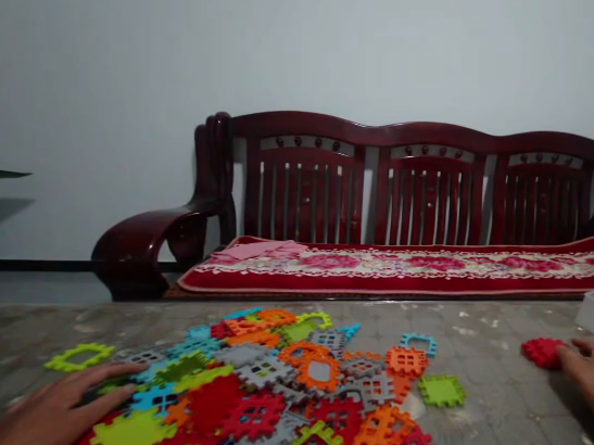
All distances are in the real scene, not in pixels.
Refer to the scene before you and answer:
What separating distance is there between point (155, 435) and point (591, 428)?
0.448 m

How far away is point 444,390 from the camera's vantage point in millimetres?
382

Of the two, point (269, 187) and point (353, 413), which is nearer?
point (353, 413)

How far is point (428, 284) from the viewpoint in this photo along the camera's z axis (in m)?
0.898

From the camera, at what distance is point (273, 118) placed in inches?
53.92

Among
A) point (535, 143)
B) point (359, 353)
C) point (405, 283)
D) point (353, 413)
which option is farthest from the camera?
point (535, 143)

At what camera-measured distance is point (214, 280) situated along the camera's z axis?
1014mm

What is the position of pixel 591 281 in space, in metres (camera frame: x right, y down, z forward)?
(0.889, 0.243, 0.840)

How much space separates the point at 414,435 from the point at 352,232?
1.094 metres

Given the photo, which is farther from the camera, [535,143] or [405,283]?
[535,143]

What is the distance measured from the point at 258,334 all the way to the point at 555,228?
139.8 cm

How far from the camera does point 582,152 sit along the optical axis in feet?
3.976

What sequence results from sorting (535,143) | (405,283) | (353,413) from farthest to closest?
1. (535,143)
2. (405,283)
3. (353,413)

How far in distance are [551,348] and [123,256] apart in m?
0.939

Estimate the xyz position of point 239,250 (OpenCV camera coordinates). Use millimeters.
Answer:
(-179, 130, 1284)

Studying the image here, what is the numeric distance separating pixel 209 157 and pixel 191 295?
67.7cm

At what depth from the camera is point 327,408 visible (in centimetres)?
37.0

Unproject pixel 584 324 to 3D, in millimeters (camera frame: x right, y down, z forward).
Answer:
(476, 232, 462)

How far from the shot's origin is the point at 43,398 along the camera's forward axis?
40.5cm

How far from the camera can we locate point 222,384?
1.273ft

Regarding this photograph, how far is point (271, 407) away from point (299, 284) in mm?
605

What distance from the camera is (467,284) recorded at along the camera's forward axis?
88.0 centimetres
